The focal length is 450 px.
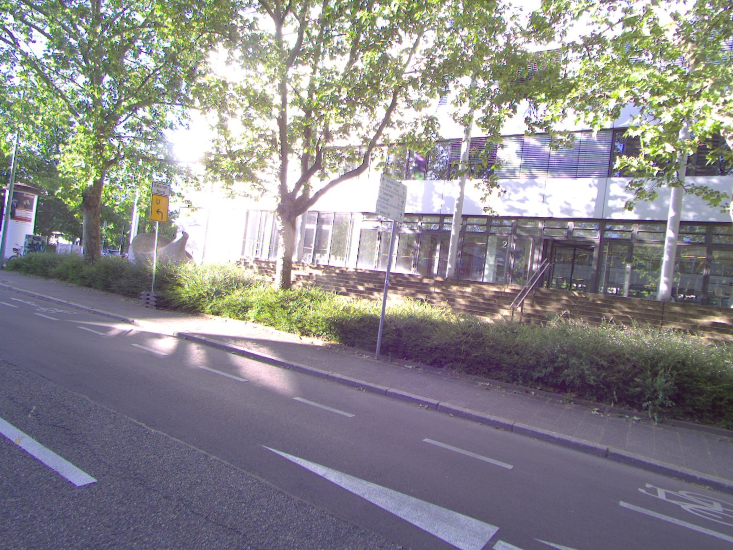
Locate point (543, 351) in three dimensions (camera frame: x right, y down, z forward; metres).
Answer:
(3.06, 1.27, 7.68)

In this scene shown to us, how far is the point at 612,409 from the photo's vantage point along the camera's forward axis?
696cm

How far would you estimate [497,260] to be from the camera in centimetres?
2255

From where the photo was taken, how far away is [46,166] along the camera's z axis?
43358 mm

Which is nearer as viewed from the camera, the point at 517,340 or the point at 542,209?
the point at 517,340

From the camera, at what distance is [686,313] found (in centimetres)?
1343

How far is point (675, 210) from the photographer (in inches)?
561

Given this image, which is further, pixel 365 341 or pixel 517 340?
pixel 365 341

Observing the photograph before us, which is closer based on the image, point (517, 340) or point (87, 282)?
point (517, 340)

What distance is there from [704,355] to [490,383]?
337 cm

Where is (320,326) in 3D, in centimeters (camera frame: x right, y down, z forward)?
(-104, 114, 1035)

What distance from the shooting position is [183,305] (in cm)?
1291

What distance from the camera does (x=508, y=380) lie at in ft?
26.2

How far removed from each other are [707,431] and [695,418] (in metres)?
0.33

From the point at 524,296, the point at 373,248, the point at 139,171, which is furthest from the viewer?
the point at 373,248

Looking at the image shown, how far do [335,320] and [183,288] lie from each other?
219 inches

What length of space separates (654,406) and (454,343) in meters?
3.39

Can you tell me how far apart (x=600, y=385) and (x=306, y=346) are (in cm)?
584

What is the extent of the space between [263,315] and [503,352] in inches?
233

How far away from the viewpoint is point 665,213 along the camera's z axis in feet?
58.0

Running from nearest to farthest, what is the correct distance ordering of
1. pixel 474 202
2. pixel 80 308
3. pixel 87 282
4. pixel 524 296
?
pixel 80 308 < pixel 524 296 < pixel 87 282 < pixel 474 202

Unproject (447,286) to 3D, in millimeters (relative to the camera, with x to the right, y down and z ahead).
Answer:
(3166, 430, 17431)

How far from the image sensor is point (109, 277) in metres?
15.2
